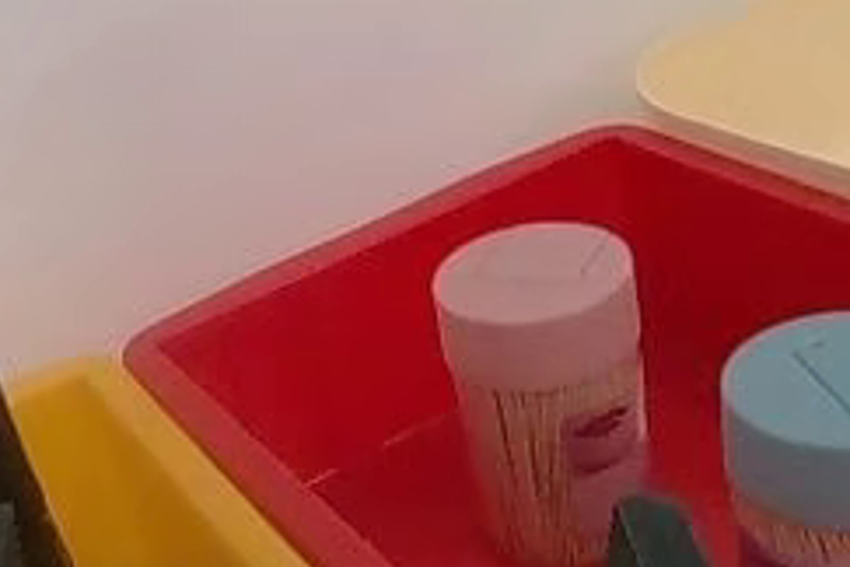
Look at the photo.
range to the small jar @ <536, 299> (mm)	334
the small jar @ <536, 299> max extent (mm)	90
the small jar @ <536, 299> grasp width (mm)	44
